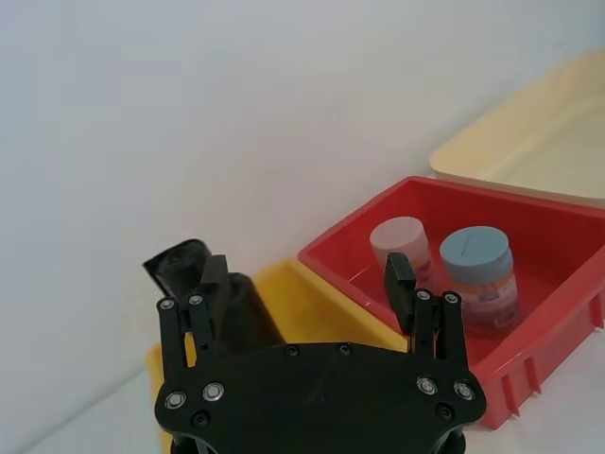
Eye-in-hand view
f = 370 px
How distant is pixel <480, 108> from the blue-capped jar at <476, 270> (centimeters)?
about 44.6 centimeters
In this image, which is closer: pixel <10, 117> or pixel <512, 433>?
pixel <512, 433>
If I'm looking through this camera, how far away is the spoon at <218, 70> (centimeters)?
I can't spot any spoon.
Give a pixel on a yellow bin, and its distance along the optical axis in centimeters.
<318, 317>, 40.4 centimeters
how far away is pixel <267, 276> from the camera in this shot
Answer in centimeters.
about 40.7 centimeters
